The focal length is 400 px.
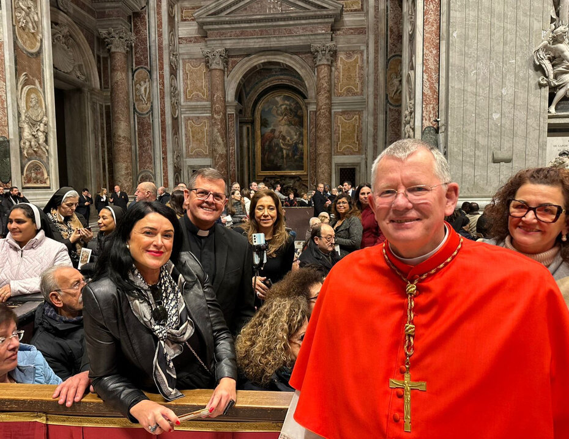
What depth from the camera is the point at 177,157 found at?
1689cm

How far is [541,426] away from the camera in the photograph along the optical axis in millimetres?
1166

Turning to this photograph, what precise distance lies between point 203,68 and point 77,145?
6.37 m

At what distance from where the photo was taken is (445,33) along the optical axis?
26.3 ft

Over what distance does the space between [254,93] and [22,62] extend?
13.1 m

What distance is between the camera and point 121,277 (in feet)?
5.68

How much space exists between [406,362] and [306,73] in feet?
57.2

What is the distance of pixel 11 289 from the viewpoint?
3.42 metres

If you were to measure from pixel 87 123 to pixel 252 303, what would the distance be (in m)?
13.8

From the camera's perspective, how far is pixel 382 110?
15.1 metres

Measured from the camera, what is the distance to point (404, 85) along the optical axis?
10078 mm

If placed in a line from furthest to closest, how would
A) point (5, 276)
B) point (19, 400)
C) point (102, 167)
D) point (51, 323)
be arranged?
1. point (102, 167)
2. point (5, 276)
3. point (51, 323)
4. point (19, 400)

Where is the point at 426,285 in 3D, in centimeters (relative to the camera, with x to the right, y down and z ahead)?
(47, 22, 133)

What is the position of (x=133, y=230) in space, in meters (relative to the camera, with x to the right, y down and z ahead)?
(-0.68, 0.05, 1.80)

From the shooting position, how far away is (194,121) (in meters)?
17.6

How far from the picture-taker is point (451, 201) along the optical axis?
1.34 m

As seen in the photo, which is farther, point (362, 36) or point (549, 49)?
point (362, 36)

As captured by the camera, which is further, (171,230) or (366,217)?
(366,217)

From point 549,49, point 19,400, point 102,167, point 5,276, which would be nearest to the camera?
point 19,400

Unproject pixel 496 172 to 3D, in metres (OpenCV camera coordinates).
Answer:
(4.13, -0.92, 7.79)

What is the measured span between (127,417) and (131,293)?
1.64 feet

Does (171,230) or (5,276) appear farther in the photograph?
(5,276)

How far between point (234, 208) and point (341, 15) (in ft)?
39.9
